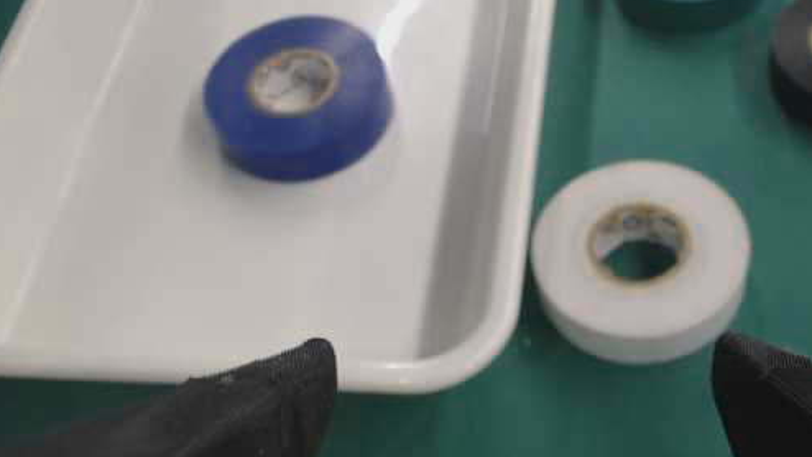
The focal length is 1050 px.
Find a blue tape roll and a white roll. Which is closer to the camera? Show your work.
Blue tape roll: at (296, 97), depth: about 43.7 cm
White roll: at (628, 321), depth: about 35.0 cm
Depths: 35.0 < 43.7
Closer to the camera: white roll
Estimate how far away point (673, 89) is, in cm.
42.8
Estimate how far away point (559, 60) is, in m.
0.444
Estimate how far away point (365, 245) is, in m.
0.403
